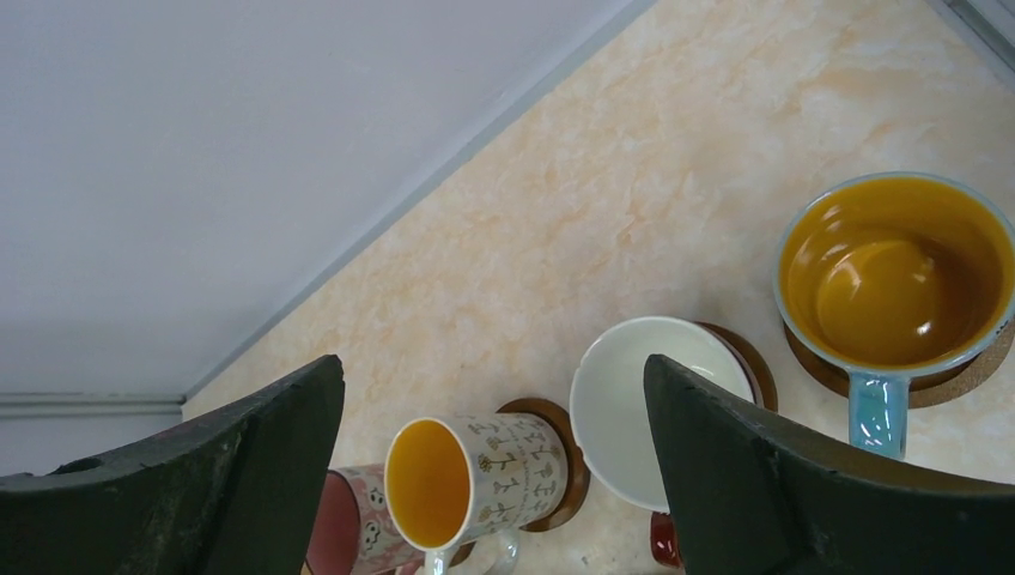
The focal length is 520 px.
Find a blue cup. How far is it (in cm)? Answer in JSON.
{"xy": [897, 252], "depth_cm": 29.9}
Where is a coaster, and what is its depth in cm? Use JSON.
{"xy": [534, 406], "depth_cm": 44.8}
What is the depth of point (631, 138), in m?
0.442
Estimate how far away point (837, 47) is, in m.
0.353
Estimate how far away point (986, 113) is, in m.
0.298
